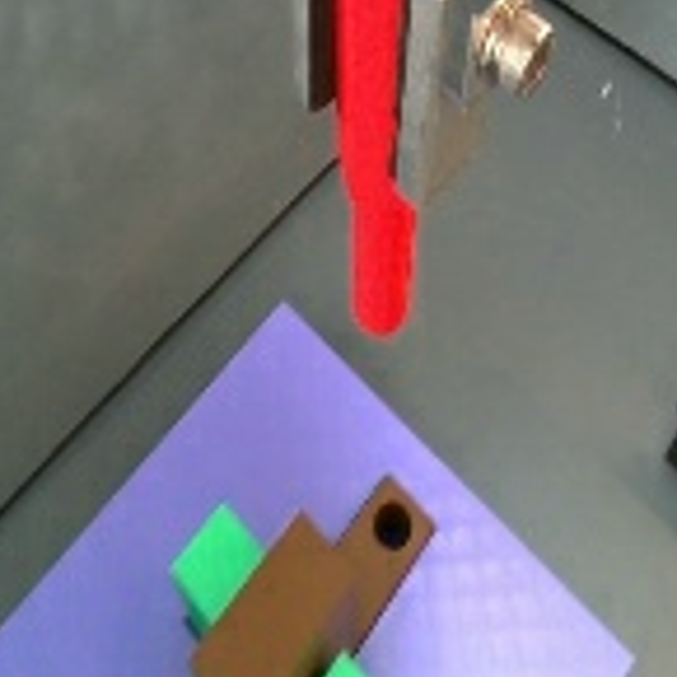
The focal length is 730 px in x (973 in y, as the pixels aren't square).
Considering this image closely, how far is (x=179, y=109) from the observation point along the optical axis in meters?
0.47

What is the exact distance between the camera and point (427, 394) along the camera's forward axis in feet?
1.53

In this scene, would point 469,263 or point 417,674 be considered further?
point 469,263

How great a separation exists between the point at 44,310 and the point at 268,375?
0.464ft

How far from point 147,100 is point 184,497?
0.646 ft

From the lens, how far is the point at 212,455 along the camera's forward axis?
392 mm

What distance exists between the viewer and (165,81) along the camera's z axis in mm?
466

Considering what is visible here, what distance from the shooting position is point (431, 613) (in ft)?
1.17

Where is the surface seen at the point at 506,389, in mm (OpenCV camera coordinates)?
(107, 24, 469)

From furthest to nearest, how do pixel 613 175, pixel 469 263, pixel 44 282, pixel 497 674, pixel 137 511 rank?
pixel 613 175
pixel 469 263
pixel 44 282
pixel 137 511
pixel 497 674

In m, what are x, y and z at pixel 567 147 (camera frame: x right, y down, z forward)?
(0.177, -0.111, 0.557)

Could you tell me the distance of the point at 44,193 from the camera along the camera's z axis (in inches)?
16.94

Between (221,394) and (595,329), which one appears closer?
(221,394)

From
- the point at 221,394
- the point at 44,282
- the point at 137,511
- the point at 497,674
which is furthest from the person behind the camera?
the point at 44,282

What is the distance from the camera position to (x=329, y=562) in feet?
0.93

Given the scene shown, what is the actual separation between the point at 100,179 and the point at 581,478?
32.3cm

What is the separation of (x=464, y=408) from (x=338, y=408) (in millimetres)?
100

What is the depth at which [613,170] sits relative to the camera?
547mm

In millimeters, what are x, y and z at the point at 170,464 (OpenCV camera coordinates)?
(-88, 49, 389)

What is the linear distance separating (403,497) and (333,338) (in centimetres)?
13.4

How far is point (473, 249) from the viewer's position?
1.693 ft

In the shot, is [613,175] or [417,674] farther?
[613,175]

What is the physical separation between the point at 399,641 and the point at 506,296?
21.4cm
